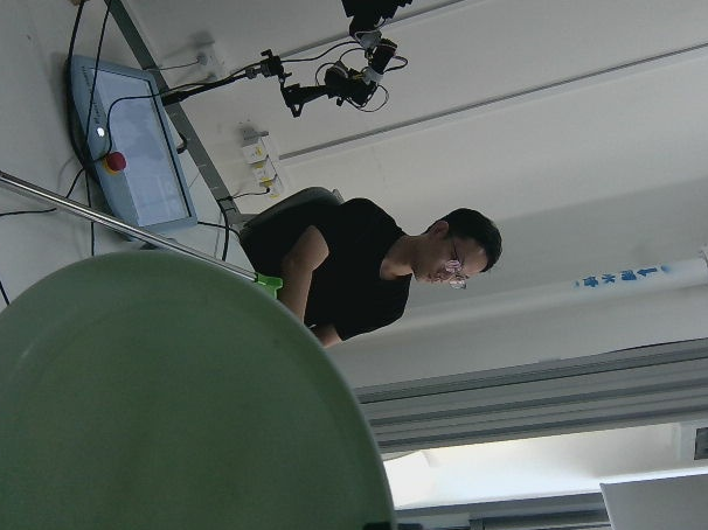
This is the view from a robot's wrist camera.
relative depth point (312, 178) wrt point (141, 485) = 2.43 metres
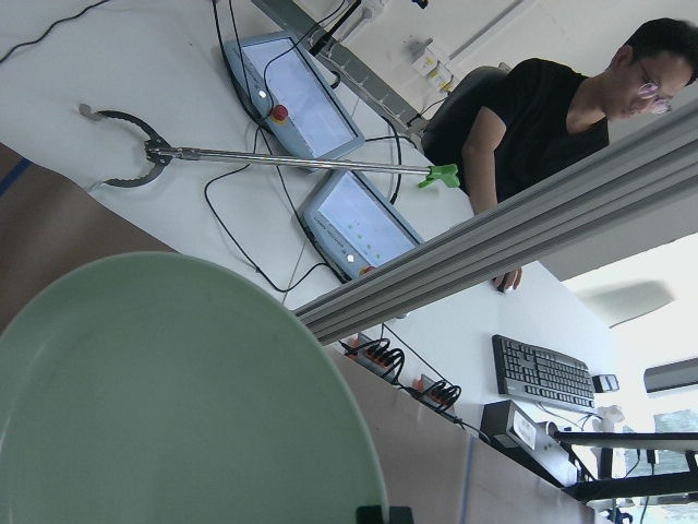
relative depth point (546, 22) wrt point (226, 379) = 2.02 metres
